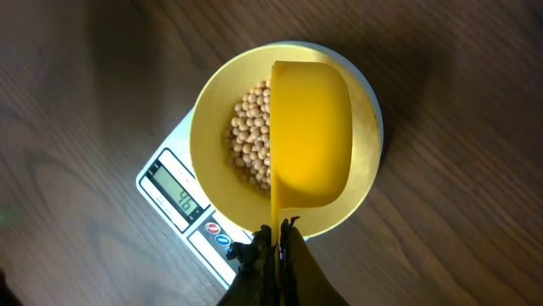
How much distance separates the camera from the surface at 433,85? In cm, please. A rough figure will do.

It's about 22 cm away.

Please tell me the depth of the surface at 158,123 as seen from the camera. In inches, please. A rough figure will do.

I'd say 11 in.

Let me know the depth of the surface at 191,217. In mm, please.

Somewhere near 260 mm.

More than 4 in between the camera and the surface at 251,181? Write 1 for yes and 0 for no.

1

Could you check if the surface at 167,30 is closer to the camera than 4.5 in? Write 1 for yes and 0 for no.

0

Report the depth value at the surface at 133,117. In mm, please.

It's about 281 mm away.

